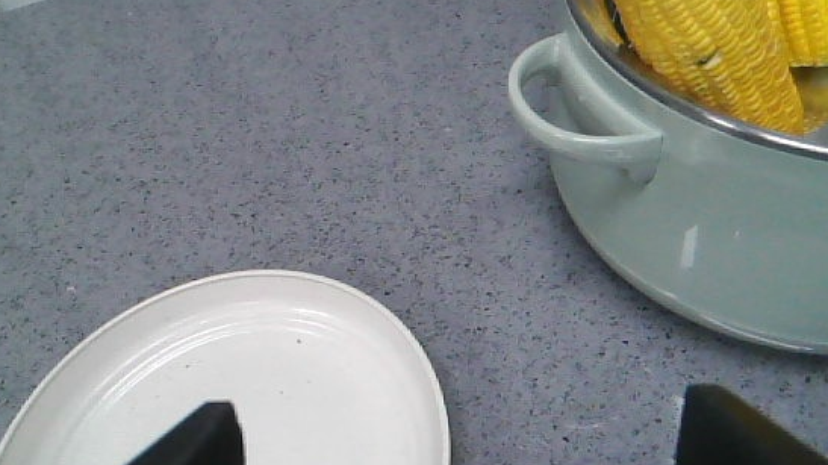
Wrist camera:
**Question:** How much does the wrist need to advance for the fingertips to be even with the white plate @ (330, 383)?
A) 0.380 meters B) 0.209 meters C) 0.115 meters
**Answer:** B) 0.209 meters

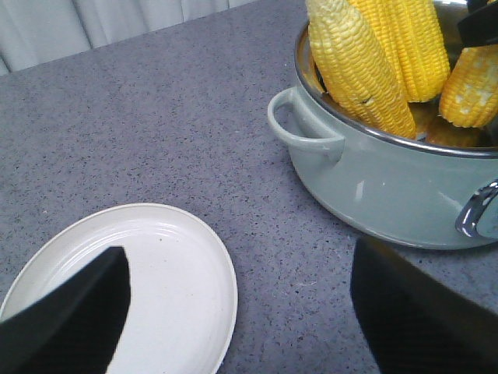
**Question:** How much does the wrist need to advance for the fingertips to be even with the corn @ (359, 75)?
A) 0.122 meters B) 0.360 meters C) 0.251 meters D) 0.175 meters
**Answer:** D) 0.175 meters

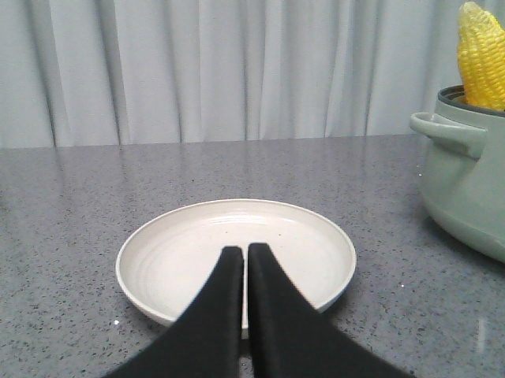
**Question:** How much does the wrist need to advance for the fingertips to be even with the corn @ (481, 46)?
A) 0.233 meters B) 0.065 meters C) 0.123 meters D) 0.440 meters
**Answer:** A) 0.233 meters

